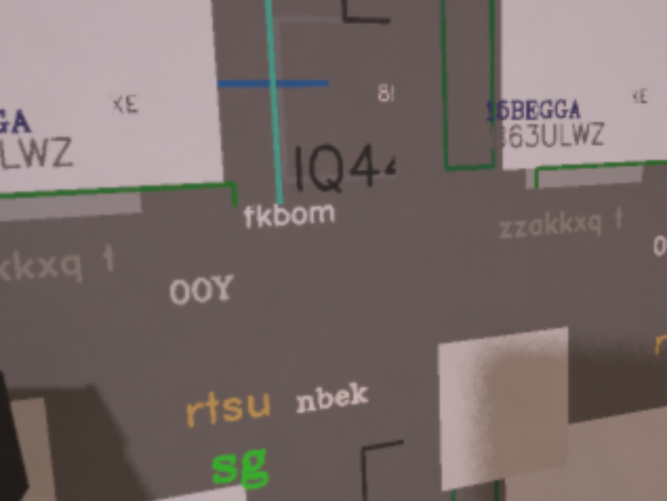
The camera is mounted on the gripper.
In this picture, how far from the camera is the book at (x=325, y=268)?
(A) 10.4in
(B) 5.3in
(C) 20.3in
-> B
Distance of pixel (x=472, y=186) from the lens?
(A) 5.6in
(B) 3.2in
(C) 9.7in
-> A
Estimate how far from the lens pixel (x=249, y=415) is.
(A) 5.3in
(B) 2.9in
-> A
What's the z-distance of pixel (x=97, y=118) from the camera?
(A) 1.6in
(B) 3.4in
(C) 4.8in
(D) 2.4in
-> C
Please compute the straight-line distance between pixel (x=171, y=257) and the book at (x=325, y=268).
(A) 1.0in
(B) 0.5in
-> A
